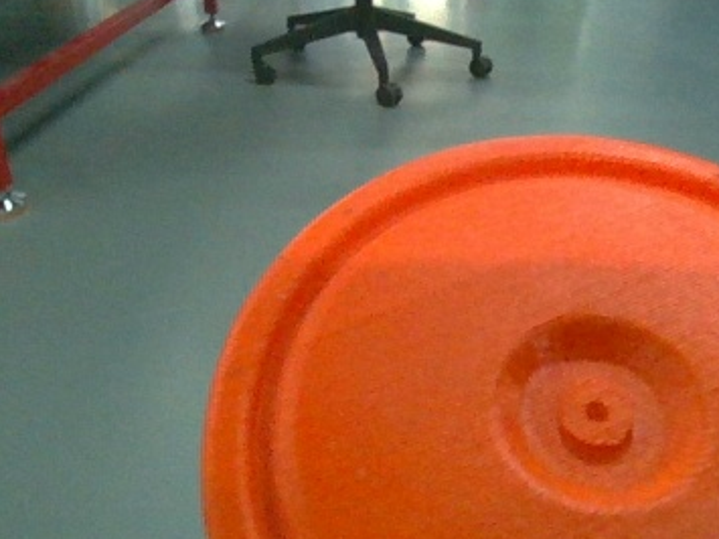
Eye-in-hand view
Question: Camera-to-point column 576, row 140 range? Reply in plain English.
Answer: It's roughly 70 millimetres from the lens.

Question: Point to the round orange disc, then give the depth in millimeters. Write "none" for anything that's not in the picture.
Answer: column 602, row 497, 64 millimetres

